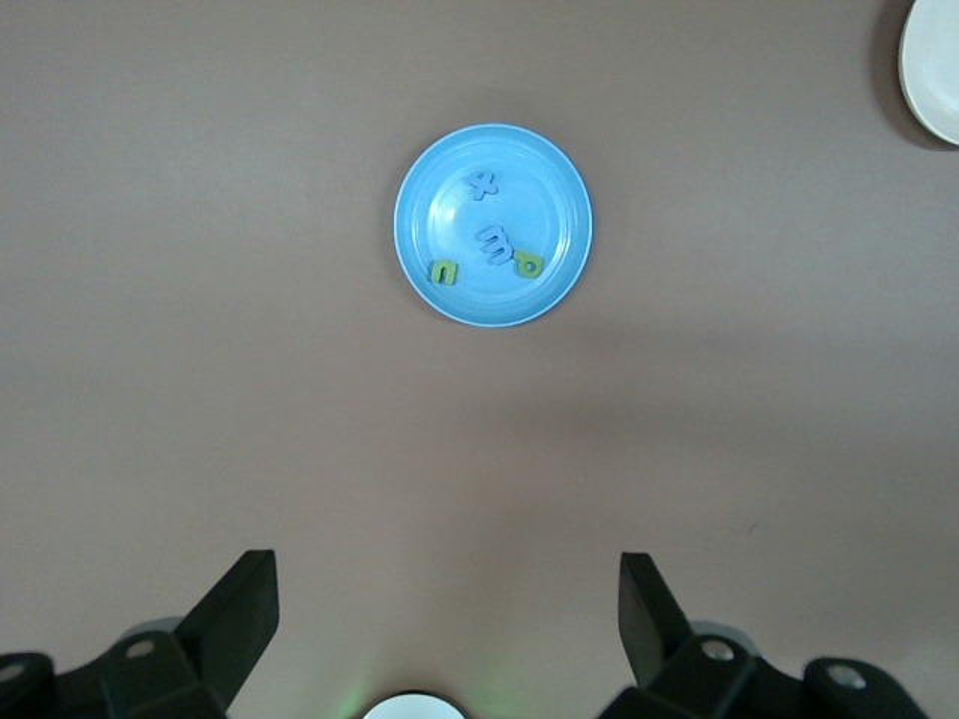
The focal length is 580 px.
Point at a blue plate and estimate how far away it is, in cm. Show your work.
Pixel: (495, 213)
Opposite edges: (492, 125), (492, 325)
Apparent span = 325 - 125 = 200 px
Physical span: about 19.8 cm
Distance from the camera = focal length * physical span / apparent span = 580 * 19.8 / 200 = 57.4 cm
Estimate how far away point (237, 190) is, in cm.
58.4
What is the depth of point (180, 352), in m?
0.616
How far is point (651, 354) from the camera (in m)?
0.644
